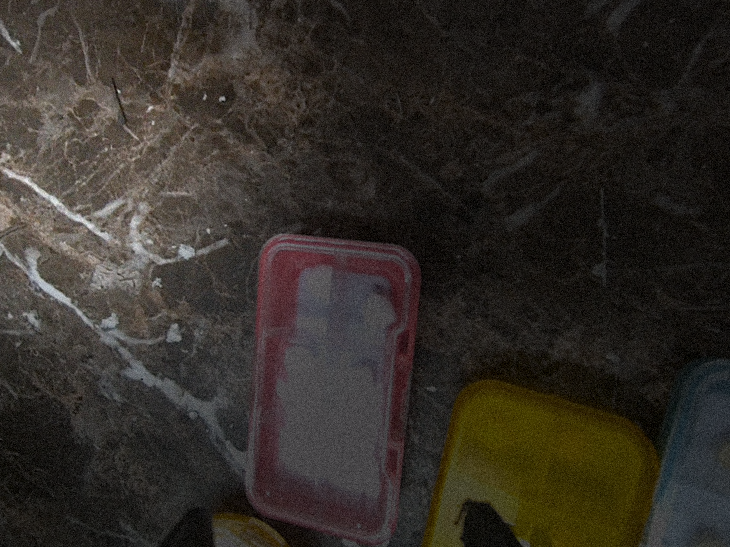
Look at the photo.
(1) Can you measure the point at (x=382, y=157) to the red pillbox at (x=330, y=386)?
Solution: around 0.093 meters
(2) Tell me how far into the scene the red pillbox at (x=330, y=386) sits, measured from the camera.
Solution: around 0.184 meters
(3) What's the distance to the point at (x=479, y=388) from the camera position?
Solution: around 0.169 meters
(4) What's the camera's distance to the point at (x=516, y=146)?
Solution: around 0.176 meters
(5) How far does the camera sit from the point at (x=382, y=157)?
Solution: around 0.188 meters
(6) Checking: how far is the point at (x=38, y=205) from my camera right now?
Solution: around 0.229 meters
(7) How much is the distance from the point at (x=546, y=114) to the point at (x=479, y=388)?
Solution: around 0.101 meters
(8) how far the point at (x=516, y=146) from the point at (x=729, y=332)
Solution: around 0.098 meters
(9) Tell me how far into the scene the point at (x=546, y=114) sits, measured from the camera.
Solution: around 0.173 meters
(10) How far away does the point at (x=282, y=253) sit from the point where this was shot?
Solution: around 0.182 meters
